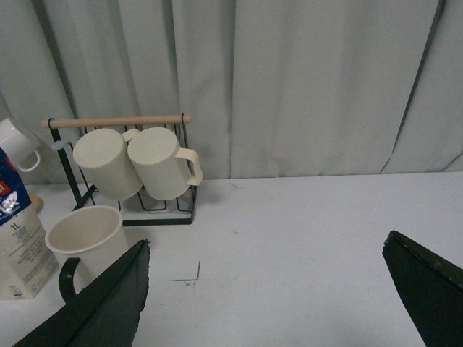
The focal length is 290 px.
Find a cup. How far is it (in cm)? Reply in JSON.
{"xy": [100, 151], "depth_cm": 41.3}
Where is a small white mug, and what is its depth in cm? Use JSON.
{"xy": [90, 235], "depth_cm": 42.1}
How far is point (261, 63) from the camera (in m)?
0.477
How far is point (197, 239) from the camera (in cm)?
47.5
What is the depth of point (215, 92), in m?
0.515
